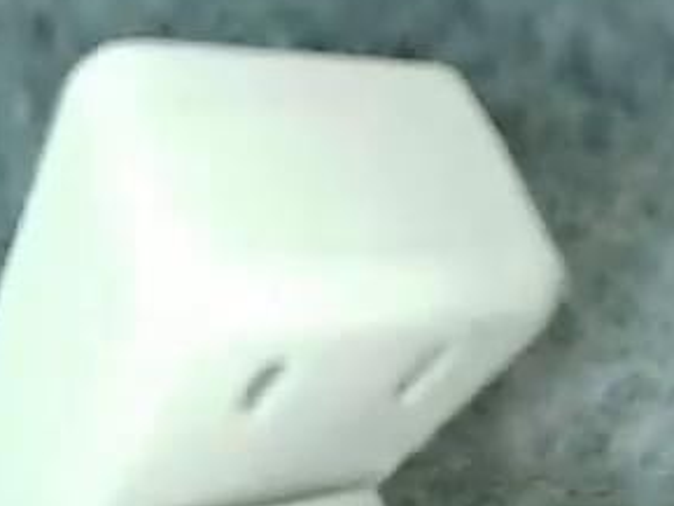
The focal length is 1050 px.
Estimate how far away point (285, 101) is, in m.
0.075
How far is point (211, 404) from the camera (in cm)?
7.3
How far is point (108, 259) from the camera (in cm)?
7.1
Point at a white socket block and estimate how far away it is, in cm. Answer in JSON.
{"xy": [281, 255], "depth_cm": 7.1}
